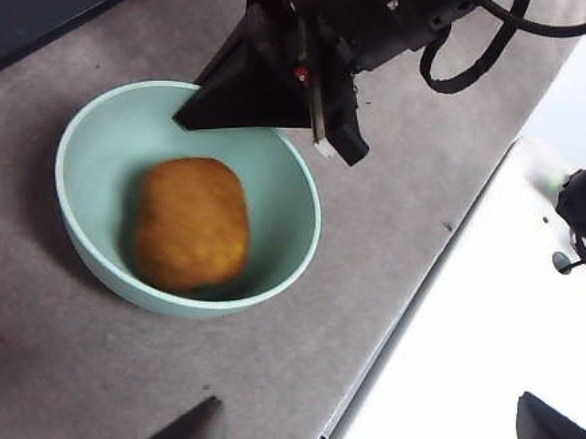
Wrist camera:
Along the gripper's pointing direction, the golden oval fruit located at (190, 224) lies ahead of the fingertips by 16.9 cm.
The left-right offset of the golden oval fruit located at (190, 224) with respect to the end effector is 8.6 cm to the left.
